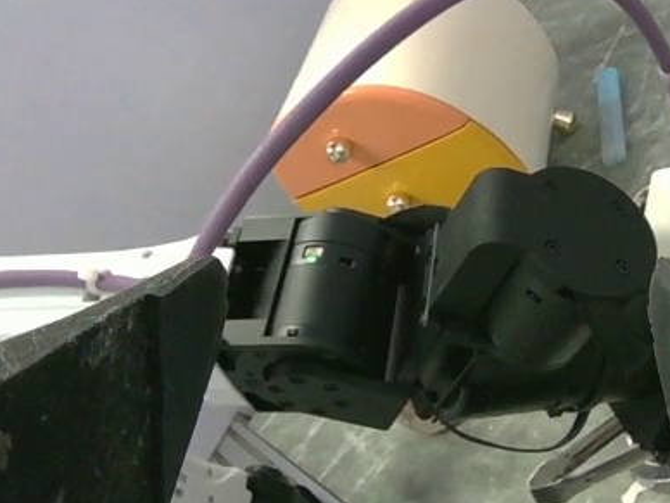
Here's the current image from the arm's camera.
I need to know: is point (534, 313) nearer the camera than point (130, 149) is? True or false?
true

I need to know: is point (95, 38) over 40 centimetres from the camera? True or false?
true

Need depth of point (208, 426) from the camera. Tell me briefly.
It's roughly 93.4 centimetres from the lens.

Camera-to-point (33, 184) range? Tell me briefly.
About 78.6 centimetres from the camera.

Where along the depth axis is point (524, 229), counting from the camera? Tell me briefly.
Maybe 24.9 centimetres.

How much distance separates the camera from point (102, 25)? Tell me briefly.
Roughly 79.7 centimetres.

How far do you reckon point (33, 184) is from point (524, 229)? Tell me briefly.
The distance is about 64.5 centimetres.

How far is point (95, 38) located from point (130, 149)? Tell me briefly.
They're about 11.7 centimetres apart.

